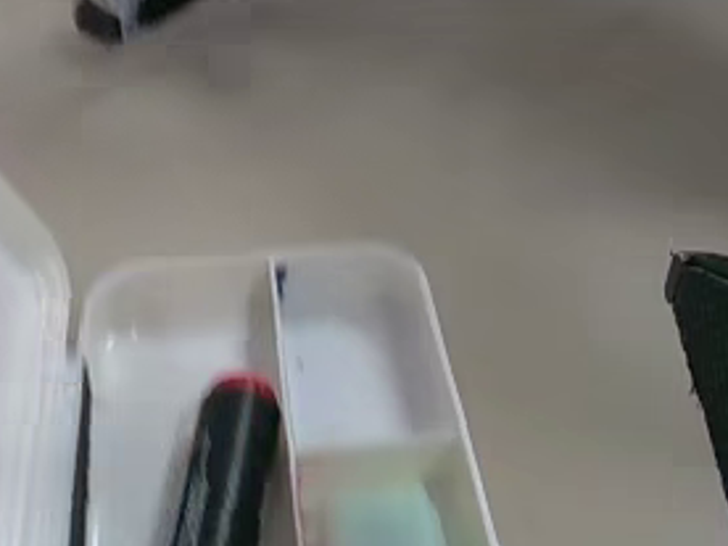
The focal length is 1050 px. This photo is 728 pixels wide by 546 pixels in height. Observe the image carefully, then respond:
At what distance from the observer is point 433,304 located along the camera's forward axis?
0.904 ft

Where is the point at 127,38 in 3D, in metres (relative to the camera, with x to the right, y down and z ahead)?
(-0.085, -0.085, 0.366)

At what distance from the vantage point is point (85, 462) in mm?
231

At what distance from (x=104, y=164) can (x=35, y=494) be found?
0.132 metres

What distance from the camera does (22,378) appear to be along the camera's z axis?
226 mm

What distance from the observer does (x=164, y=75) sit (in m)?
0.350

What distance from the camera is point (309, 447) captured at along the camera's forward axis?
0.789 ft

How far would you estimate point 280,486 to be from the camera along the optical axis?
0.755 feet

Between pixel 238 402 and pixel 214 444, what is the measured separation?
0.012 m

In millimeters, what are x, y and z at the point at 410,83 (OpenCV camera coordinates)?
(15, -63, 346)

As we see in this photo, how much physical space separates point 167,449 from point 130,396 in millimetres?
18

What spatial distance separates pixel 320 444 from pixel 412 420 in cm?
2.2

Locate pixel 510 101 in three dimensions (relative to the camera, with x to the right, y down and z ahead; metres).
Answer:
(0.046, -0.055, 0.339)

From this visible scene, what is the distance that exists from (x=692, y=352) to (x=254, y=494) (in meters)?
0.138

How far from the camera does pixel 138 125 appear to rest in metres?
0.331

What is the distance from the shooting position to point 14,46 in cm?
36.5

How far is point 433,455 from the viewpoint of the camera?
0.760 ft
